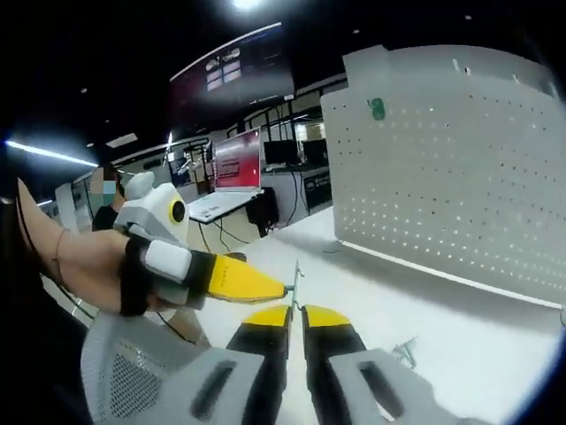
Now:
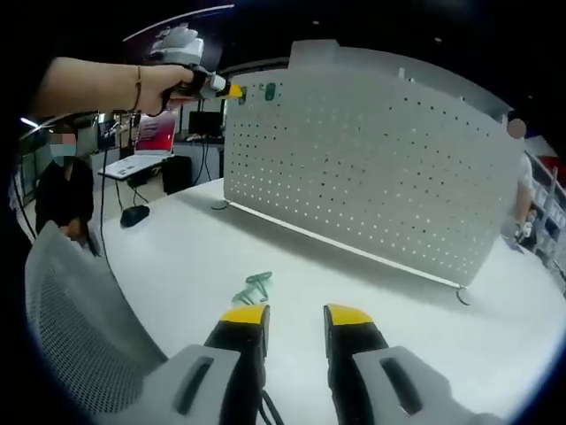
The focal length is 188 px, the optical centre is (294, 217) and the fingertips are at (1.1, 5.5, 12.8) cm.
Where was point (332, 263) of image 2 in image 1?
[460, 305]
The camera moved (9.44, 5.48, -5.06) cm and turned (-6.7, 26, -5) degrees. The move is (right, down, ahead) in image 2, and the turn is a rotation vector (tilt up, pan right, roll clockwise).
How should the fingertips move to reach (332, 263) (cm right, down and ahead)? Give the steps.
Match in image 1: (460, 305)
Lens distortion: too large to triangulate
Estimated depth ≈ 35.9 cm
Right of the camera ≈ 7.5 cm
Down from the camera ≈ 9.2 cm
From the fingertips = (right, down, depth) − fingertips = (7.5, 9.2, 35.9) − (1.1, 5.5, 12.8) = (6.4, 3.7, 23.1) cm
Would closing now pinch that exact spot? no
